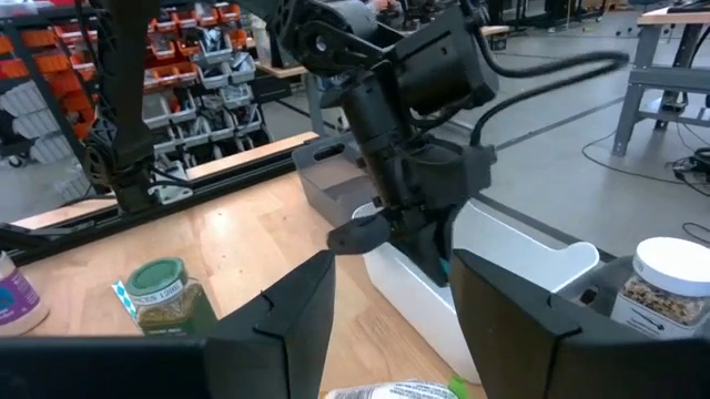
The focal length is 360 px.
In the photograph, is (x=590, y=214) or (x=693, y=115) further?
(x=693, y=115)

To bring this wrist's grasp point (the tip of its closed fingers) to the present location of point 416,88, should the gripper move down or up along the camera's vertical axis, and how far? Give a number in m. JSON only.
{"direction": "up", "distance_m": 0.107}

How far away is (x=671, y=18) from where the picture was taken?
158.3cm

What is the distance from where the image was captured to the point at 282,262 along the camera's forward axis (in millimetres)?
453

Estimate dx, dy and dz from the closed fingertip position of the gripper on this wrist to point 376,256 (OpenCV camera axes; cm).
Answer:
(0.8, 3.3, 22.9)

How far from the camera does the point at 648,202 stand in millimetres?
1883

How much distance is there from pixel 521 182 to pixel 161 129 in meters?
2.15

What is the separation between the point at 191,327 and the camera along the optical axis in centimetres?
29.6

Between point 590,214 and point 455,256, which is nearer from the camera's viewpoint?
point 455,256

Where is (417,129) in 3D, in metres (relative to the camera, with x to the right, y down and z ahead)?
(0.053, -0.063, 0.313)

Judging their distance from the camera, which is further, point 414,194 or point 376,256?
point 376,256

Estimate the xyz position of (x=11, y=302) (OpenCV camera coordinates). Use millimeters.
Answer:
(-372, 108, 384)

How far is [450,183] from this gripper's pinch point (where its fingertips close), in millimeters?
185

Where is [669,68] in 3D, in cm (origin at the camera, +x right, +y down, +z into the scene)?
(166.1, -71.2, 189.1)

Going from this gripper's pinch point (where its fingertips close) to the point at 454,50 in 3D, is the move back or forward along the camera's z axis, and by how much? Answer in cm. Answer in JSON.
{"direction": "forward", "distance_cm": 14.7}

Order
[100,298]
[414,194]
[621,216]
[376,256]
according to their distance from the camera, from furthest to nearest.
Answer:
[621,216] > [100,298] > [376,256] > [414,194]

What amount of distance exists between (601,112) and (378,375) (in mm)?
3517

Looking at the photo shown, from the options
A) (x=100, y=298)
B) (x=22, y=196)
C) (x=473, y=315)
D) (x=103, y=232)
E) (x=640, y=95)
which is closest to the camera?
(x=473, y=315)

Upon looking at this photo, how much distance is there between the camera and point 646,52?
2.00m

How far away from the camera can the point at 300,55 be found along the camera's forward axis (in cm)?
29.8

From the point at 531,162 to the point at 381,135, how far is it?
7.984 ft

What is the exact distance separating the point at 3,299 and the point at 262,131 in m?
1.99

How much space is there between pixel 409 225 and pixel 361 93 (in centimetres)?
11.9

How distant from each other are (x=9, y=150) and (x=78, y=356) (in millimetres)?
3832

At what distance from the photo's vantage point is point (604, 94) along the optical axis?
3.37 m

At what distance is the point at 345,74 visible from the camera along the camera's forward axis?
0.31 metres

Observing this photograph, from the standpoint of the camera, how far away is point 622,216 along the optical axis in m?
1.81
